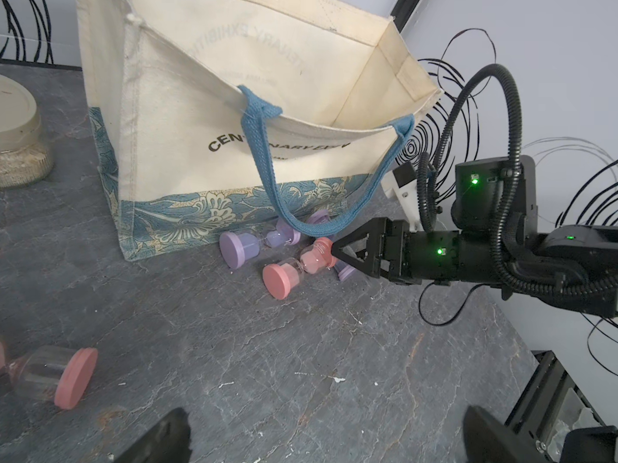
Q1. Distance the end effector must still advance to draw even with the bag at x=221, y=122? Roughly is fine.
A1. 206 mm.

Q2. Looking through the wrist camera, do I go up or down to face the bag head-on?
A2. Up.

Q3. I need to line up with the bag. How far sideways? Roughly is fine.
A3. 88 mm left.

